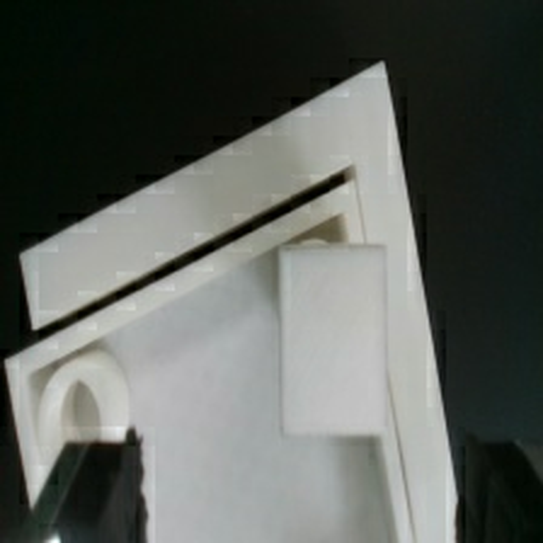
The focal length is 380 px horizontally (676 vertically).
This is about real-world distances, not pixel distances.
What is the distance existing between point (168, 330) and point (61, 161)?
74 mm

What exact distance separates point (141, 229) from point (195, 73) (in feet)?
0.182

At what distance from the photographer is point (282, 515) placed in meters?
0.199

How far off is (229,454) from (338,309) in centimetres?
11.1

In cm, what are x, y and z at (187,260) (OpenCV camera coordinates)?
(-4.3, -0.2, 18.9)

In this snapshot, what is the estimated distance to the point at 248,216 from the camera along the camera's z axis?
0.565 ft

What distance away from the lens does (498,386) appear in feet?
0.647

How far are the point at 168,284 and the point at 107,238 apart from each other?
3.0 cm

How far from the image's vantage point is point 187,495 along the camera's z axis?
200mm

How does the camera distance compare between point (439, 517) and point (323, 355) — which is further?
point (439, 517)

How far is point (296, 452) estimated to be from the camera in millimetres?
198

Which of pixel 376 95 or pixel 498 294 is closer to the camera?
pixel 376 95

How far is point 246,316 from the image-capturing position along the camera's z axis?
197 mm

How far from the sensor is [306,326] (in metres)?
0.108

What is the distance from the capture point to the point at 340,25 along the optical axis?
7.68 inches

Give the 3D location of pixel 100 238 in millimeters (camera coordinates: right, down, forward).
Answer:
(-79, -7, 173)

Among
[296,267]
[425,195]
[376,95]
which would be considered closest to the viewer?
[296,267]

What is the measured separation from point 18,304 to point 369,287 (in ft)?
0.606

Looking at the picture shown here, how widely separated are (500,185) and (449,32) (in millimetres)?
51

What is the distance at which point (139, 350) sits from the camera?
198 mm

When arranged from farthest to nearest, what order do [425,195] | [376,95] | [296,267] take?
1. [425,195]
2. [376,95]
3. [296,267]

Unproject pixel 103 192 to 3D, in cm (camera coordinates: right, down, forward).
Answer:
(-8.9, -2.2, 19.8)

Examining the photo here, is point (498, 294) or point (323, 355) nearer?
point (323, 355)
